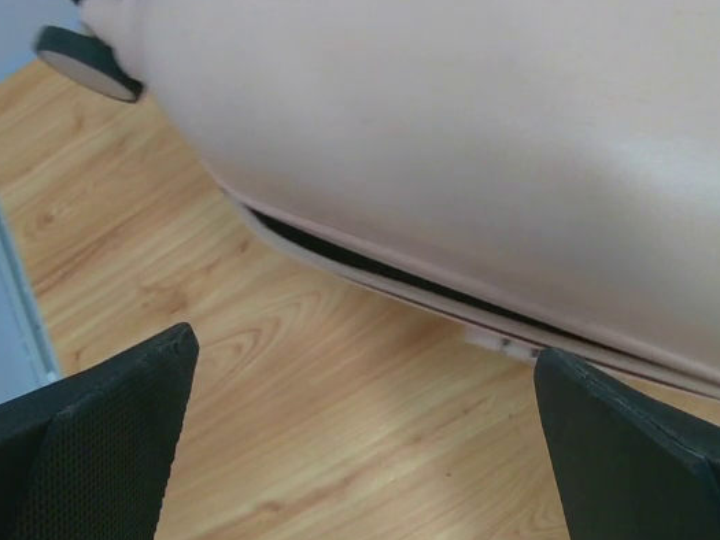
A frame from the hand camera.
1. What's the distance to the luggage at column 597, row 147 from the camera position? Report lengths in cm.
Somewhere near 19.0 cm.
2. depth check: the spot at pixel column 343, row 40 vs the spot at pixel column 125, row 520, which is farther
The spot at pixel column 343, row 40 is the more distant one.
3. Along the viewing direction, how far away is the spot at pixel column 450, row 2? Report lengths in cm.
I'd estimate 20.6 cm.
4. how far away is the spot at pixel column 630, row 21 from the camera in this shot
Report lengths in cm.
The depth is 19.1 cm.
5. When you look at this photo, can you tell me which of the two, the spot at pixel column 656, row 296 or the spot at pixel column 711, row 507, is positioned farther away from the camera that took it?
The spot at pixel column 656, row 296 is the more distant one.
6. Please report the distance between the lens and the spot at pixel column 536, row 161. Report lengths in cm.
Approximately 19.6 cm.
